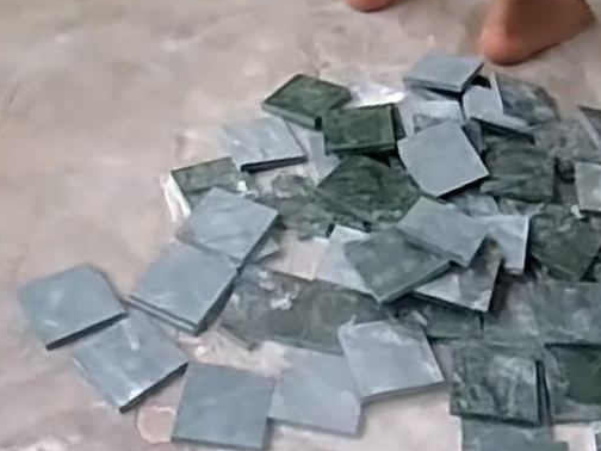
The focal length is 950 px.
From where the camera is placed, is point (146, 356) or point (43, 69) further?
point (43, 69)

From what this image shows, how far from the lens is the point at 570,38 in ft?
2.57

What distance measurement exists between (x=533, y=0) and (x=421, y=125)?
6.13 inches

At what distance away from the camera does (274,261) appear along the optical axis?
0.61 metres

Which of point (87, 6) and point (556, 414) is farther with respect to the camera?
point (87, 6)

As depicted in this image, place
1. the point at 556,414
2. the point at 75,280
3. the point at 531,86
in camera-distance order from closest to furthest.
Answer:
the point at 556,414, the point at 75,280, the point at 531,86

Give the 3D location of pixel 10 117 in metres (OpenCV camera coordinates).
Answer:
(-0.207, -0.077, 0.690)

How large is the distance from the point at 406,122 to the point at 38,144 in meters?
0.26

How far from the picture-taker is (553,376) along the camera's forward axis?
53.7 cm

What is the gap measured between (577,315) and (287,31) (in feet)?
1.14

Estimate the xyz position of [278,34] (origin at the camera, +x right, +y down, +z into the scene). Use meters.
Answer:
(-0.018, -0.156, 0.772)

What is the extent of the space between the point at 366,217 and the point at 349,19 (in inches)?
9.34

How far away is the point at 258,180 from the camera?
25.63 inches

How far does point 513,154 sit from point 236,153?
195mm

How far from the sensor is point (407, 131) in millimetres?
661

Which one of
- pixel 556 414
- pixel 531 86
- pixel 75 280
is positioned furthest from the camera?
pixel 531 86

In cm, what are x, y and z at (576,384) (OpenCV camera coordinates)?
(15.8, 9.1, 53.3)

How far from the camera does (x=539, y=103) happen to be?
712mm

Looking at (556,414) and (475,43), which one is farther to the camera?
(475,43)

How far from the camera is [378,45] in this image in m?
0.77

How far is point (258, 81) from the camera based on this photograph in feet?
2.39

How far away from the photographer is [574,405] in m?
0.52

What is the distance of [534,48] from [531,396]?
34.3 centimetres
